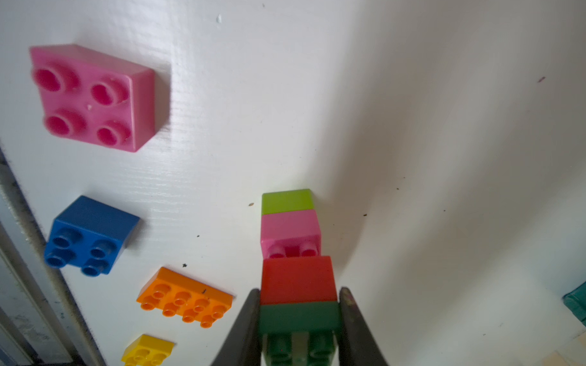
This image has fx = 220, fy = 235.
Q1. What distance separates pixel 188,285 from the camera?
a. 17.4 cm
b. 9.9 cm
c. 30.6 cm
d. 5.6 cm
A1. a

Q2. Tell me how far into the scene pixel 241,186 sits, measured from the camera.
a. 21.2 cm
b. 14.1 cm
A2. b

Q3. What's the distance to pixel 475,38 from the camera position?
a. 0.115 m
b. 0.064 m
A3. a

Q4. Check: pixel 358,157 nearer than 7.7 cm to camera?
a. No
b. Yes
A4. a

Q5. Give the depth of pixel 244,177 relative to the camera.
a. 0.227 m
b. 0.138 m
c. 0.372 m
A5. b

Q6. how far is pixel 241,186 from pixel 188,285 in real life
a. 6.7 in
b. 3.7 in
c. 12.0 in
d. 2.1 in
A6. b

